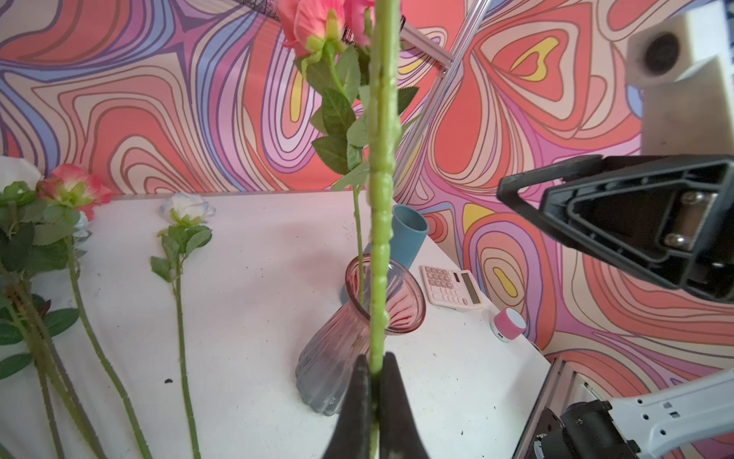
how wide the pink roll is (centimetres)?
7.7 cm.
Which object has the greater depth, the pink roll or the blue cup located at (403, 227)?
The pink roll.
The flower located at (187, 211) — depth (centimetres)?
46.8 cm.
open gripper how much for the flower located at (187, 211) (centimetres)?
5.4 cm.
I'm wondering how far the calculator located at (452, 289) is from the flower located at (187, 211). In centimetres, please.
61.2 cm.
